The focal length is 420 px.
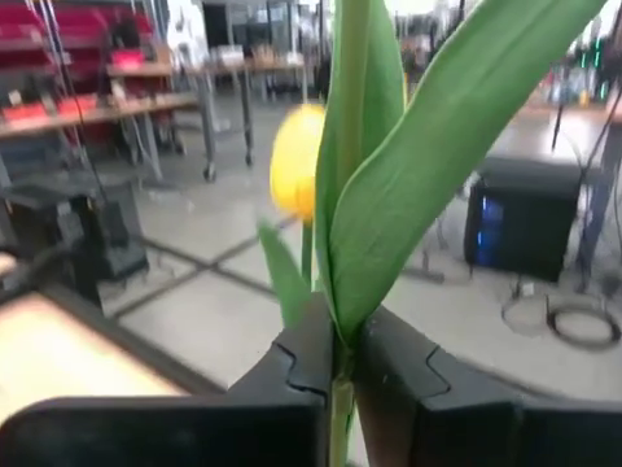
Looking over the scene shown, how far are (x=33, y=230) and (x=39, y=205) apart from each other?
142mm

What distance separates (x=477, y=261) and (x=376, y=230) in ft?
8.004

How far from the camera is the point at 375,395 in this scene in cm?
7.8

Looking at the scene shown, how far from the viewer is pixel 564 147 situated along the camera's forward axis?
7.319ft

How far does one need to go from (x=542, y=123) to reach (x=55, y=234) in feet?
8.480

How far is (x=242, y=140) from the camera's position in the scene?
15.539ft

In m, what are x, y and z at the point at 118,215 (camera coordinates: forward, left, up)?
(2.211, 1.033, 0.094)

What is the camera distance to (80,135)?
4039 mm

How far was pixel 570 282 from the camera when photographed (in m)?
2.207

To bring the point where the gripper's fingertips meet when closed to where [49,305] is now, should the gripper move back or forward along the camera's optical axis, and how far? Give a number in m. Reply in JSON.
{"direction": "forward", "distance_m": 0.484}

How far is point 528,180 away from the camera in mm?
2120

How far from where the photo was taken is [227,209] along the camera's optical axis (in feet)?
10.433

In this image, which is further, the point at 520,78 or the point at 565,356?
the point at 565,356

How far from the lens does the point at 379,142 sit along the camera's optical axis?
0.297ft

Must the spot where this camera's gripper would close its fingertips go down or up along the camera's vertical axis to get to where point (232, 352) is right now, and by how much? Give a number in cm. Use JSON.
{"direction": "down", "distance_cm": 47.6}

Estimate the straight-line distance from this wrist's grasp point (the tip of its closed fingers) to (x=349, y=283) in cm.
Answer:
2.4

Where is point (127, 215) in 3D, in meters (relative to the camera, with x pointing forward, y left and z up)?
(2.272, 1.011, 0.096)

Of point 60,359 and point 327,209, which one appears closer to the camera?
point 327,209

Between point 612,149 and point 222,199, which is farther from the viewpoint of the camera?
point 222,199

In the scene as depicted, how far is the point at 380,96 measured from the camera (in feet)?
0.294

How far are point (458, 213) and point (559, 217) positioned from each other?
850 millimetres

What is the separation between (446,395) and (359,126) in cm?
5.3

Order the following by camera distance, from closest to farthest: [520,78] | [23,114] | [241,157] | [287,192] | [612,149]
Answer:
[520,78] → [287,192] → [612,149] → [23,114] → [241,157]

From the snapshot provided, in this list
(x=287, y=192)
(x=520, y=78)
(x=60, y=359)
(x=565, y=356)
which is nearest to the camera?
(x=520, y=78)

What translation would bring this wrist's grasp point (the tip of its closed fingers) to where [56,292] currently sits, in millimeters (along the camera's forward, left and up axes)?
(495, 385, -68)

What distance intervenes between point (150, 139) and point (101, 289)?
1794mm

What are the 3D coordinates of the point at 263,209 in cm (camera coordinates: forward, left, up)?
(315.8, 36.0, 18.1)
